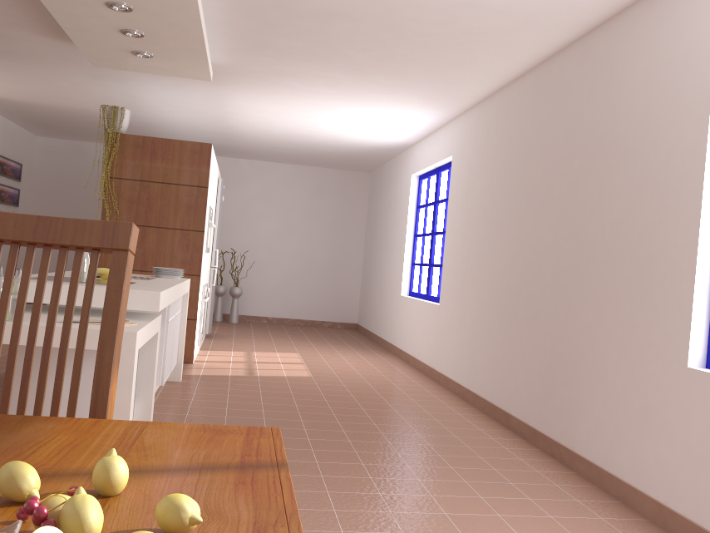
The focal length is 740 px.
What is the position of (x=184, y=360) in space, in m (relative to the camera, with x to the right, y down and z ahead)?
(-1.53, 0.85, 6.68)

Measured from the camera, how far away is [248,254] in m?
11.4

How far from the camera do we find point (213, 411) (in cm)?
477

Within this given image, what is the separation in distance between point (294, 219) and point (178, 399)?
21.9 feet

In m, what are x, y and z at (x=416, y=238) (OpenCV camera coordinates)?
(0.73, -0.33, 8.69)

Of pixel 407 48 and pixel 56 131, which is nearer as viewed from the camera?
pixel 407 48

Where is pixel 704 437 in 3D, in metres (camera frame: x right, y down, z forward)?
(1.41, 0.69, 2.95)

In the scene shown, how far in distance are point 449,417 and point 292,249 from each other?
664 centimetres

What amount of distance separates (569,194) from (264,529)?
3955mm

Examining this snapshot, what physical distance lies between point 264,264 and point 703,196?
8.85 meters

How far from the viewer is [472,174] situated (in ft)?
20.8

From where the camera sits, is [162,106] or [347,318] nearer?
[162,106]

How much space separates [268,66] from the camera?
5.76m

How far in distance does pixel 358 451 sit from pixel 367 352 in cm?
474

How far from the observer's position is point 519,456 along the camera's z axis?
422 cm

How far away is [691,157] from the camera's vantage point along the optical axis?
10.5 feet

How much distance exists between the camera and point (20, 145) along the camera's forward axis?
1018 centimetres

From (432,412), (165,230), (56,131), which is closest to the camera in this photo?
(432,412)

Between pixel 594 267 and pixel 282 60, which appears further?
pixel 282 60

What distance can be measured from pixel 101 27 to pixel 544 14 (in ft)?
8.81

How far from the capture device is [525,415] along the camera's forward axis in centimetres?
477

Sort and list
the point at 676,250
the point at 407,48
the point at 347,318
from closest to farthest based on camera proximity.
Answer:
the point at 676,250, the point at 407,48, the point at 347,318

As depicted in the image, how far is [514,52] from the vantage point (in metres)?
4.83
